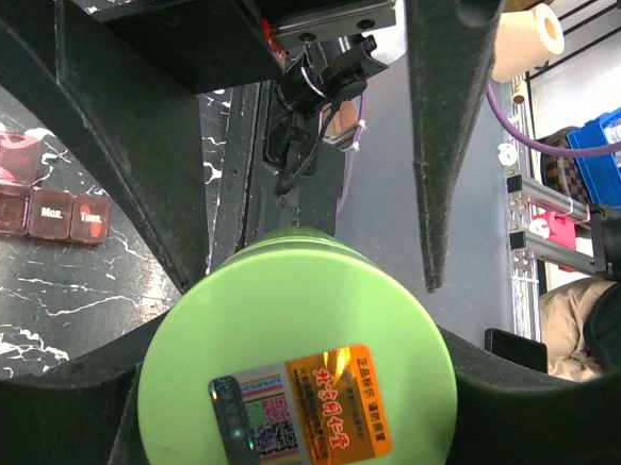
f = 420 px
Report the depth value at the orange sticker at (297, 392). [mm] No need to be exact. 62
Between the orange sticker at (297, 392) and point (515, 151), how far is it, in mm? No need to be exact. 838
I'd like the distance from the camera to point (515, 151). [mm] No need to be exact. 786
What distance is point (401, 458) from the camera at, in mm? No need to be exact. 64
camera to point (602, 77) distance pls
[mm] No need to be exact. 2183
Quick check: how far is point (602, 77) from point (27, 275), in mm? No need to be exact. 2678
